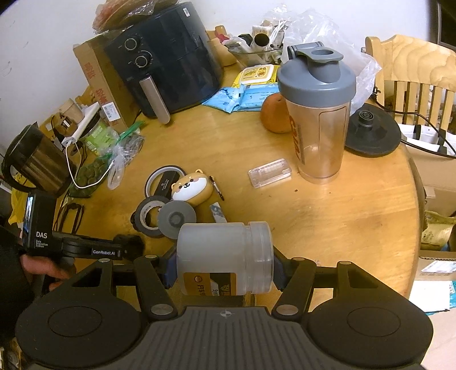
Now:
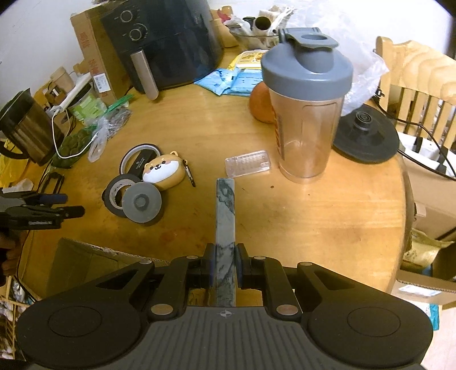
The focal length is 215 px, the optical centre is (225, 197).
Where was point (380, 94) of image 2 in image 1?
[377, 91]
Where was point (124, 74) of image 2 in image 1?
[132, 102]
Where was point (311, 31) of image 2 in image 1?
[316, 46]
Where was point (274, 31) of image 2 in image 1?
[271, 46]
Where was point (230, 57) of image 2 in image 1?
[231, 75]
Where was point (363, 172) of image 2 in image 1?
[374, 165]
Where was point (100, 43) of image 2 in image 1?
[105, 73]
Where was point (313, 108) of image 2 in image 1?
[326, 113]
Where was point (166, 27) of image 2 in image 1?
[169, 52]
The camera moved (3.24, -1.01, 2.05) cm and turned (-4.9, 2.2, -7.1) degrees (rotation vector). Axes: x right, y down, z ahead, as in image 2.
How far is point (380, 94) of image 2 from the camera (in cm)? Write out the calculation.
Same point in image 1: (377, 91)
Lens distortion: too large to triangulate
Depth ≈ 31.1 cm
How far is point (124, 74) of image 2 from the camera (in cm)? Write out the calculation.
Same point in image 1: (132, 102)
Lens distortion: too large to triangulate
Depth ≈ 53.4 cm
